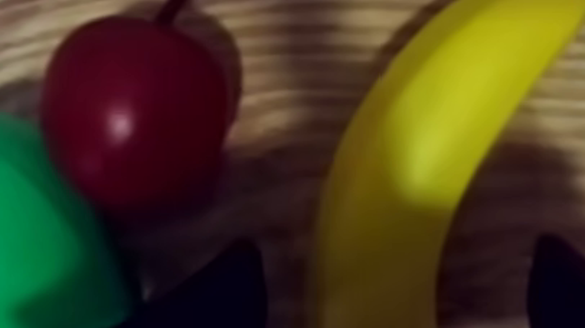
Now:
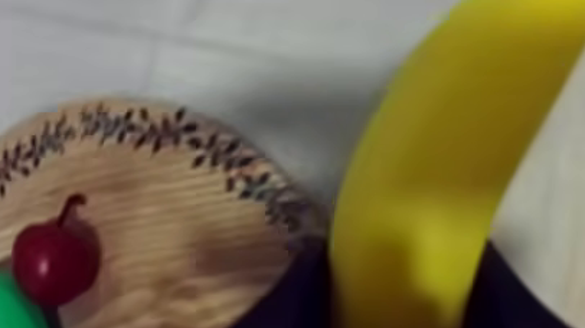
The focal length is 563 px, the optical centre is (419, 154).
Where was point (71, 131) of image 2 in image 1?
out of view
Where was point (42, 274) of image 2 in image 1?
[121, 146]
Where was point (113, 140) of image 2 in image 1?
out of view
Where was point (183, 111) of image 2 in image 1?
out of view
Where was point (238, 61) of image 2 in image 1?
out of view
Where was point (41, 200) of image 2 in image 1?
out of view
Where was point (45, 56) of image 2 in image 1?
out of view
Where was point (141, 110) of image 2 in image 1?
out of view
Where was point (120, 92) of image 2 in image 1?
out of view
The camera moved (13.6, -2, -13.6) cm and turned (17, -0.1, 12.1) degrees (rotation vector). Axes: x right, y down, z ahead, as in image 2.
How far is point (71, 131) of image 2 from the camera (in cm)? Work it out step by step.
Same point in image 1: out of view, so can't triangulate
Depth ≈ 27.8 cm
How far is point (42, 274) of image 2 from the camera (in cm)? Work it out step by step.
Same point in image 1: (121, 146)
Lens distortion: too large to triangulate
Depth ≈ 23.5 cm
